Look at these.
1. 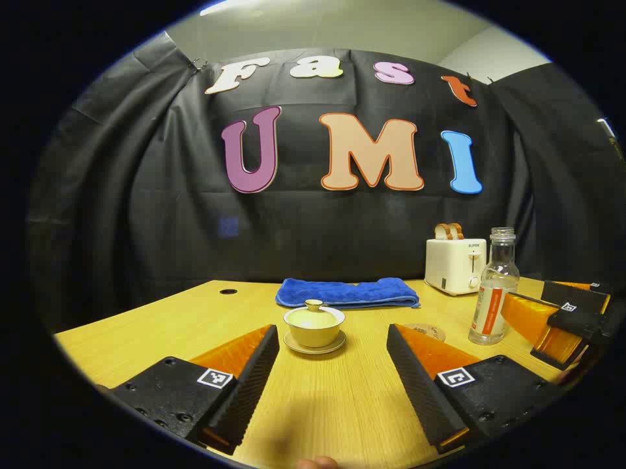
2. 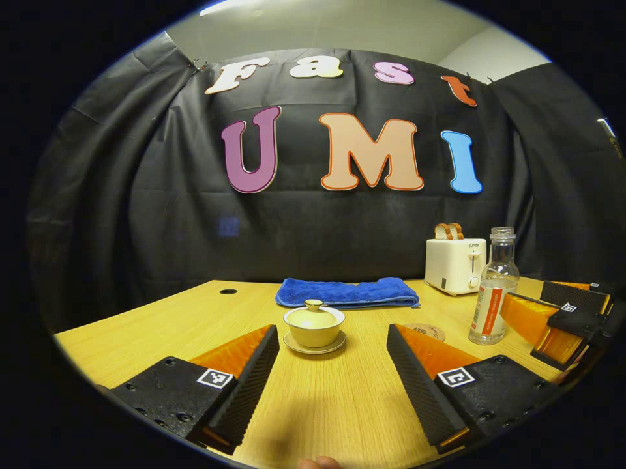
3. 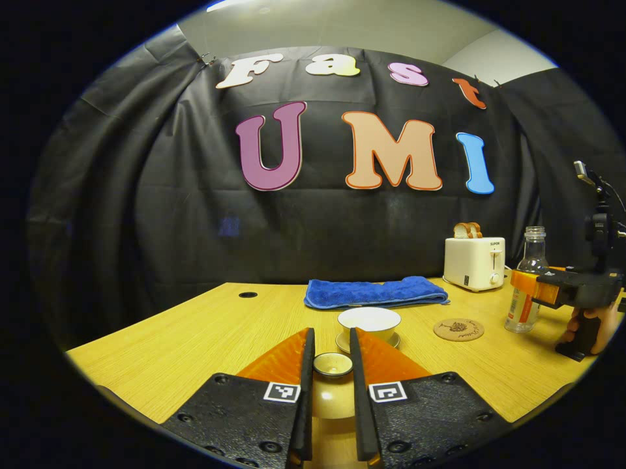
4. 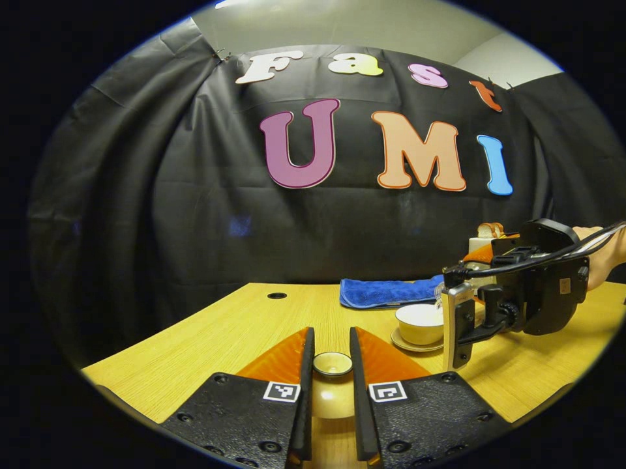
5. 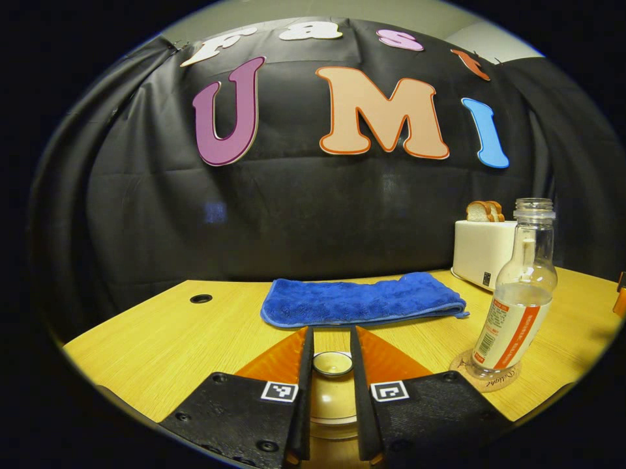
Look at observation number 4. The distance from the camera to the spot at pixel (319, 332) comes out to 31 cm.
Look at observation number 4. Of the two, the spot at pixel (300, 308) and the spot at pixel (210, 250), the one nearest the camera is the spot at pixel (300, 308).
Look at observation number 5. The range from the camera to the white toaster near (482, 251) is 32 cm.
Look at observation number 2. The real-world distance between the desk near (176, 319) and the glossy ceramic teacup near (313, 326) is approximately 28 cm.
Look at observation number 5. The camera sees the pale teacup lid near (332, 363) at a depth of 11 cm.
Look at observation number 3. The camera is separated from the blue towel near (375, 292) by 42 cm.
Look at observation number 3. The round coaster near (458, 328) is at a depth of 25 cm.
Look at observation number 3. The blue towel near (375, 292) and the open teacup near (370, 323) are 19 cm apart.
